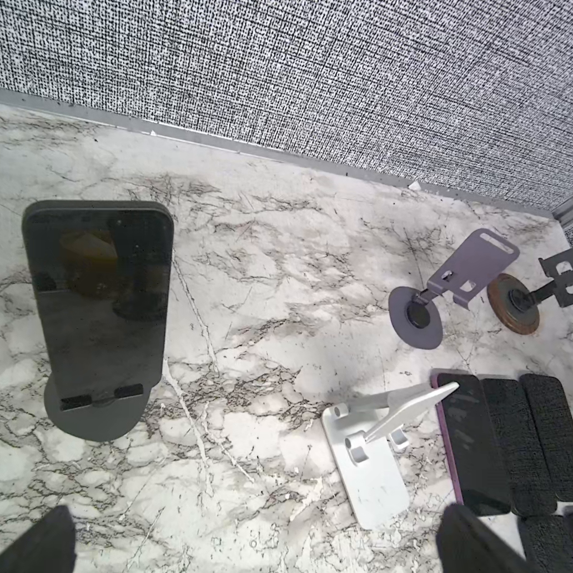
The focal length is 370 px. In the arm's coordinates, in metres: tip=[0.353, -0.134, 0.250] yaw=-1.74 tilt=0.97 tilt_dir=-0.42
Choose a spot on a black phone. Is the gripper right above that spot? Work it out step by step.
Black phone: at (96, 246)
Going straight down, the gripper lands at: (148, 519)
Error right in the picture ≈ -0.058 m
Error up in the picture ≈ 0.119 m
Picture right, in the arm's axes = (cos(yaw), sin(yaw)) = (cos(-1.74), sin(-1.74)) = (-0.168, -0.986)
Picture up, in the arm's axes = (-sin(yaw), cos(yaw)) = (0.986, -0.168)
Move = error right × picture right + error up × picture up = -0.058 × (-0.168, -0.986) + 0.119 × (0.986, -0.168) = (0.127, 0.037) m
Goal = tip + move = (0.353, -0.134) + (0.127, 0.037) = (0.480, -0.097) m
Distance to move = √(0.127² + 0.037²) = 0.132 m
Lined up (within 0.02 m)? 0.132 ≥ 0.02, so no
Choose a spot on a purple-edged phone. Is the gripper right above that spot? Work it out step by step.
Purple-edged phone: at (474, 459)
Going straight down, the gripper lands at: (148, 519)
Error right in the picture ≈ 0.347 m
Error up in the picture ≈ 0.053 m
Picture right, in the arm's axes = (cos(yaw), sin(yaw)) = (cos(-1.74), sin(-1.74)) = (-0.168, -0.986)
Picture up, in the arm's axes = (-sin(yaw), cos(yaw)) = (0.986, -0.168)
Move = error right × picture right + error up × picture up = 0.347 × (-0.168, -0.986) + 0.053 × (0.986, -0.168) = (-0.006, -0.351) m
Goal = tip + move = (0.353, -0.134) + (-0.006, -0.351) = (0.347, -0.485) m
Distance to move = √((-0.006)² + (-0.351)²) = 0.351 m
Lined up (within 0.02 m)? 0.351 ≥ 0.02, so no
